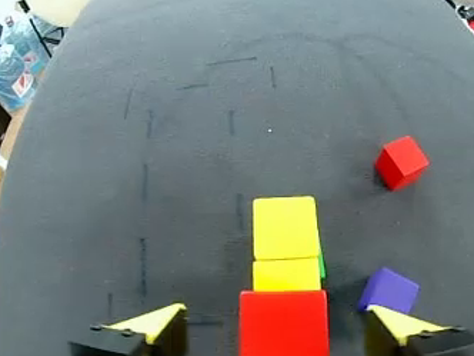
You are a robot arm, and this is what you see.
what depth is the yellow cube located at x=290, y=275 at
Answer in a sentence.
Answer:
Relative to the camera, the yellow cube located at x=290, y=275 sits at a depth of 13.5cm.
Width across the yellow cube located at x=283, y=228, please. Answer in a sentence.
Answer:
The yellow cube located at x=283, y=228 is approximately 3.1cm in width.
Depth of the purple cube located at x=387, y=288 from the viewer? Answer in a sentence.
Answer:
The purple cube located at x=387, y=288 lies at roughly 18.7cm from the camera.
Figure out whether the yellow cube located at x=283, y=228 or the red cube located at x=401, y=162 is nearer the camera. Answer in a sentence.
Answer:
Between the red cube located at x=401, y=162 and the yellow cube located at x=283, y=228, the lens is nearest to the yellow cube.
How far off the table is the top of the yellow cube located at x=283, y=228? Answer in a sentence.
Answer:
The top of the yellow cube located at x=283, y=228 is 9.0cm above the table.
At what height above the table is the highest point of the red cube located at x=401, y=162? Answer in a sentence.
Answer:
The top of the red cube located at x=401, y=162 is 3.1cm above the table.
